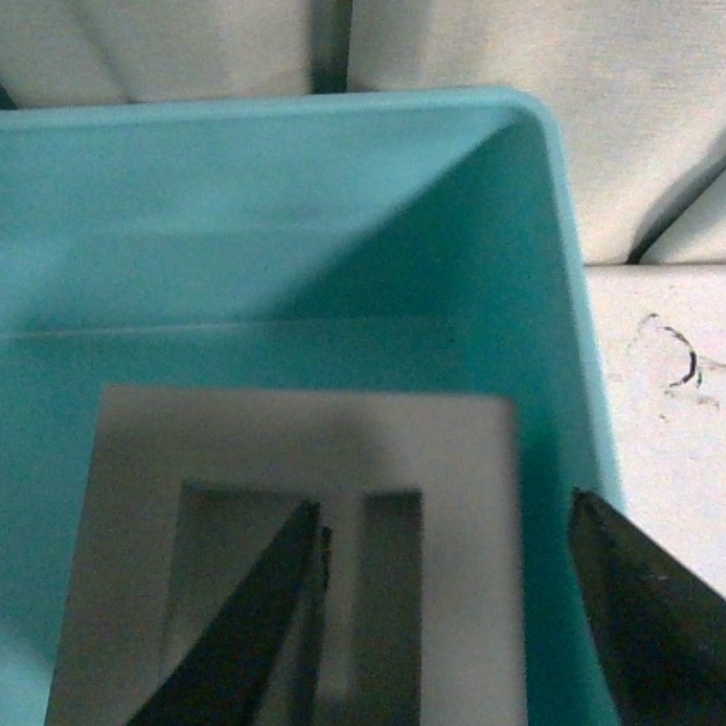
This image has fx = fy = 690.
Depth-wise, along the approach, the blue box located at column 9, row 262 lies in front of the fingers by 4.7 inches.
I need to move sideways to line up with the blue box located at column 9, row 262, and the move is 4.6 inches to the left.
